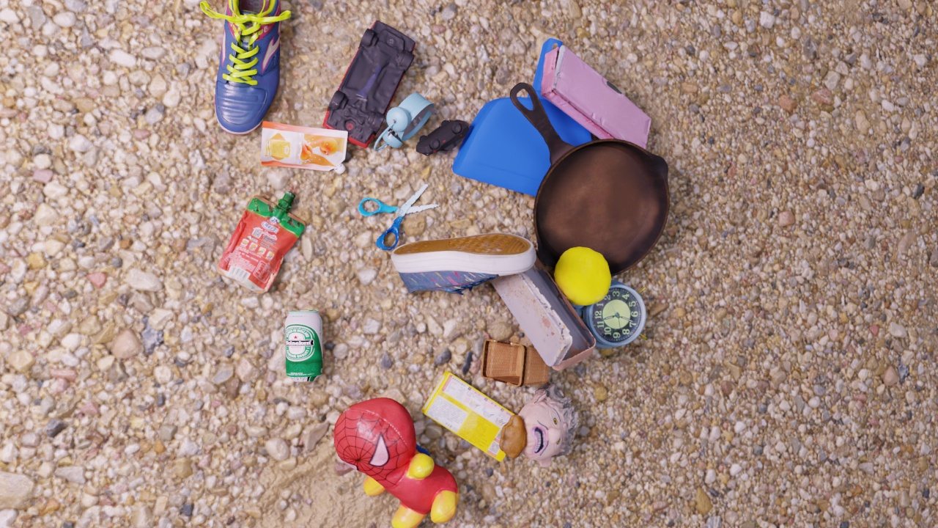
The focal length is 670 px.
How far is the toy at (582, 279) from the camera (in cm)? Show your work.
Endpoints: (582, 246), (582, 306)
Actual size ≈ 9.3 cm
Size in pixels = 306 - 246 = 60 px
Distance from the camera = focal length * actual size / size in pixels = 670 * 9.3 / 60 = 103.9 cm
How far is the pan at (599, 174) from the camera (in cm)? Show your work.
Endpoints: (518, 83), (637, 263)
Actual size ≈ 33.8 cm
Size in pixels = sqrt((637 - 518)^2 + (263 - 83)^2) = 216 px
Distance from the camera = focal length * actual size / size in pixels = 670 * 33.8 / 216 = 104.8 cm
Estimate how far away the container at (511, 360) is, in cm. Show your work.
Endpoints: (481, 359), (549, 370)
Actual size ≈ 10.6 cm
Size in pixels = sqrt((549 - 481)^2 + (370 - 359)^2) = 69 px
Distance from the camera = focal length * actual size / size in pixels = 670 * 10.6 / 69 = 102.9 cm
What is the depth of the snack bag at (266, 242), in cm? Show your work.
Endpoints: (291, 191), (239, 284)
Actual size ≈ 15.4 cm
Size in pixels = sqrt((291 - 239)^2 + (284 - 191)^2) = 107 px
Distance from the camera = focal length * actual size / size in pixels = 670 * 15.4 / 107 = 96.4 cm
